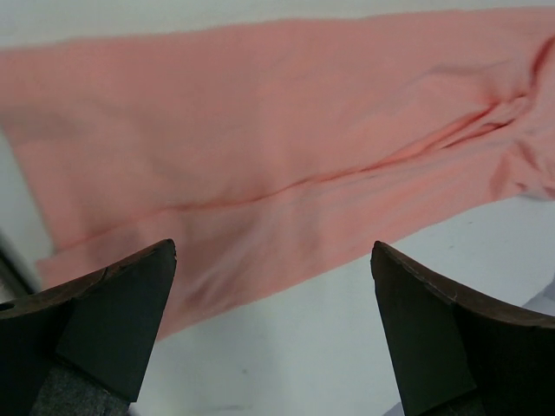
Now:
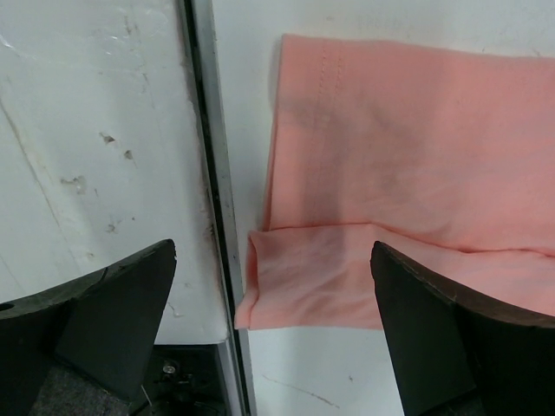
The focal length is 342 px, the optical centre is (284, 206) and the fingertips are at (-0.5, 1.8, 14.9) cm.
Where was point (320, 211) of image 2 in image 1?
[104, 216]
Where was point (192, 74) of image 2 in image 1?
out of view
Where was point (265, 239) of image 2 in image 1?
[58, 261]
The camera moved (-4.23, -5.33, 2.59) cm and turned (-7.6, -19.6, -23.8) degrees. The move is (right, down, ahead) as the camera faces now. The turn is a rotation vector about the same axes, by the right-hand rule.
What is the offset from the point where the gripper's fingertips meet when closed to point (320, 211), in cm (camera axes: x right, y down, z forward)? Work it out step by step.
Same point in image 1: (104, 216)
Lens distortion: small
With the camera's turn undone = (104, 216) rotated by (7.6, 19.6, 23.8) degrees = (249, 128)
Parallax in y = 128 - 211 = -83 px
Pixels from centre = 128 - 206 = -78 px
Depth = (focal length × move down - pixels from centre × move ahead) / parallax = (342 × (-5.33) - (-78) × 2.59) / (-83) = (-1822.86 - (-202.02)) / (-83) = -1620.84 / (-83) = 19.5 cm
Right of the camera = (x - centre x) × depth / focal length = (320 - 284) × 19.5 / 342 = 2.1 cm
Down from the camera = (y - centre y) × depth / focal length = (211 - 206) × 19.5 / 342 = 0.3 cm
From the fingertips = (right, down, depth) - fingertips = (2.1, 0.3, 19.5) - (-0.5, 1.8, 14.9) = (2.6, -1.5, 4.6) cm
Would closing now pinch that exact spot? no
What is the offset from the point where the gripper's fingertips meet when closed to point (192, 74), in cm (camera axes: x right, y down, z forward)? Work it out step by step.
Same point in image 1: out of view, so can't triangulate
Depth ≈ 15.4 cm
Right of the camera = (x - centre x) × depth / focal length = (192 - 284) × 15.4 / 342 = -4.1 cm
Down from the camera = (y - centre y) × depth / focal length = (74 - 206) × 15.4 / 342 = -5.9 cm
From the fingertips = (right, down, depth) - fingertips = (-4.1, -5.9, 15.4) - (-0.5, 1.8, 14.9) = (-3.6, -7.7, 0.5) cm
Would closing now pinch that exact spot? no
